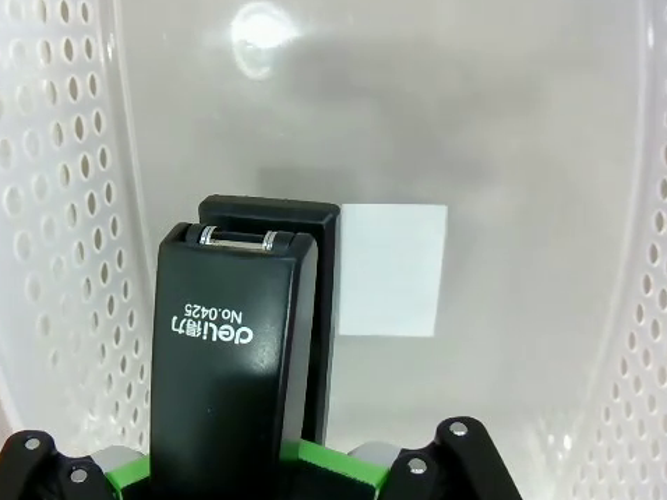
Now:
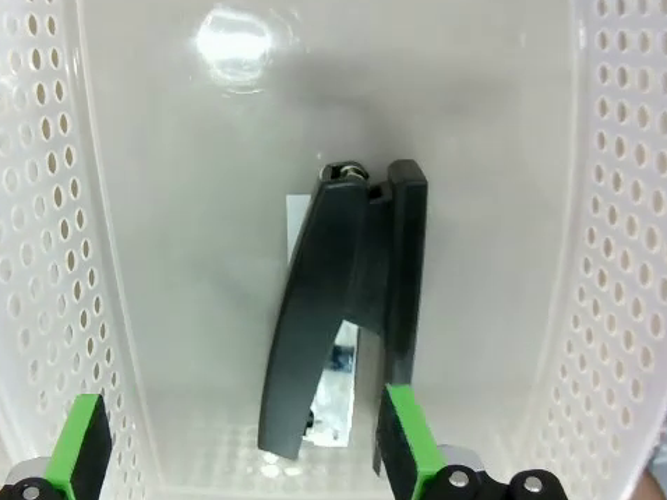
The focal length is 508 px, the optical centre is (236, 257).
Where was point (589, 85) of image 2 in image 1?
[656, 96]
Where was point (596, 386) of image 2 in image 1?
[652, 410]
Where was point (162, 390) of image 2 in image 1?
hidden
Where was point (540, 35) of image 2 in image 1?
[609, 41]
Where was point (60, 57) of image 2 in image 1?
[94, 48]
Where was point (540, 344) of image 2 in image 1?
[593, 363]
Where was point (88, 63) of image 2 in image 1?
[124, 55]
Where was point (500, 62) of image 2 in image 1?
[569, 67]
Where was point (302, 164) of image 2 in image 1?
[359, 171]
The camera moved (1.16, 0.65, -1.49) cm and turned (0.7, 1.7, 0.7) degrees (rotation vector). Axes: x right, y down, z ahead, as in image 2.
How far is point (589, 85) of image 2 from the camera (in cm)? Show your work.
Match in image 1: (656, 96)
Lens distortion: too large to triangulate
Depth by eye ≈ 13.8 cm
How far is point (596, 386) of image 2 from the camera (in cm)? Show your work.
Match in image 1: (652, 410)
Lens distortion: too large to triangulate
Depth by eye ≈ 14.7 cm
